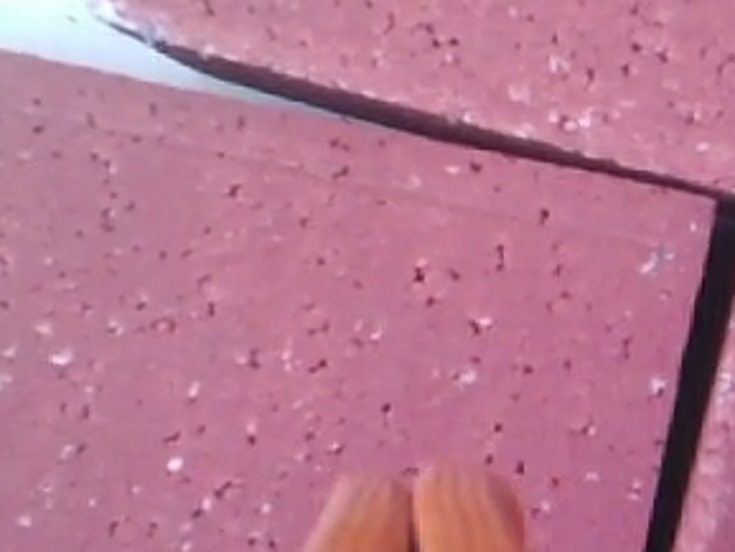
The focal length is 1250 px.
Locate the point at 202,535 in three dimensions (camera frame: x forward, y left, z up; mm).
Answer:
(198, 25, -40)

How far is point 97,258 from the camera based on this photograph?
20.0cm

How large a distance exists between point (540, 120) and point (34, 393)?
9.0 centimetres

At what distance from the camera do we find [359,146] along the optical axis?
0.19m

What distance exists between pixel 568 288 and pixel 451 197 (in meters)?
0.02

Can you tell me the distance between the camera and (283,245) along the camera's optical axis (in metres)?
0.20

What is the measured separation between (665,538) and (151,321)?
8.5 cm

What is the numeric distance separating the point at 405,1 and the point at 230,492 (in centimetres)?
8.1

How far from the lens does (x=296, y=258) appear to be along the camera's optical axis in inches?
7.65

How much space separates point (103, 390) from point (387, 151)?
0.06 metres

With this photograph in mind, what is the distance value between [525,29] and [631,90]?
0.73 inches

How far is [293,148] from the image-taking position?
0.637 feet

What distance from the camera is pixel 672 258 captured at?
18.4 cm

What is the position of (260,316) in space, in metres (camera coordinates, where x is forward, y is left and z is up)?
(0.195, 0.017, -0.006)

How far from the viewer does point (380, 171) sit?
19.2 cm

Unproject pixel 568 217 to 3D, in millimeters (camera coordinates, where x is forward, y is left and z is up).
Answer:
(187, -30, 9)

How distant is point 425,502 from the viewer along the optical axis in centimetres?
10.7

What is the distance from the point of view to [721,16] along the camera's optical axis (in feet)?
0.60
